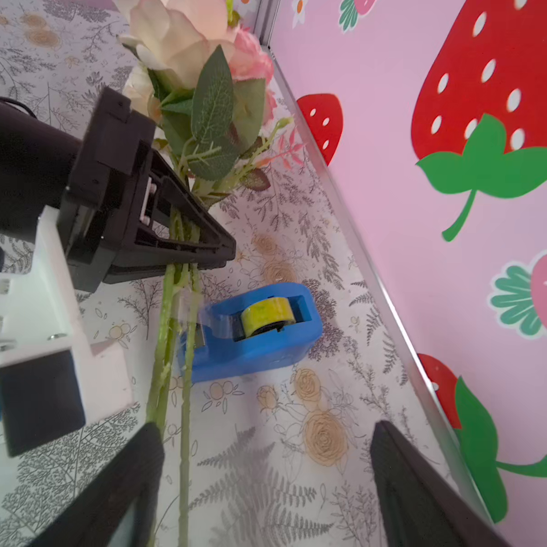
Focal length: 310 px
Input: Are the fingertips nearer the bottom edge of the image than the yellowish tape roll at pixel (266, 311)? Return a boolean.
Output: true
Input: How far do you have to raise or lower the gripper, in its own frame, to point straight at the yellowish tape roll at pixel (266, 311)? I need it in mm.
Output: down 47 mm
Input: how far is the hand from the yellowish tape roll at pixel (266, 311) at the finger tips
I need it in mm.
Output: 146 mm
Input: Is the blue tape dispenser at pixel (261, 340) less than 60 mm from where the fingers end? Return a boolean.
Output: false
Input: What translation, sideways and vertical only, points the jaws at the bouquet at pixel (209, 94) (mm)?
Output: left 36 mm / up 93 mm
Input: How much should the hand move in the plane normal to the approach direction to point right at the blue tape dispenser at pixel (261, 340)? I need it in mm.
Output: left 6 mm / down 69 mm
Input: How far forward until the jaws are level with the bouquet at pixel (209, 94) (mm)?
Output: 141 mm
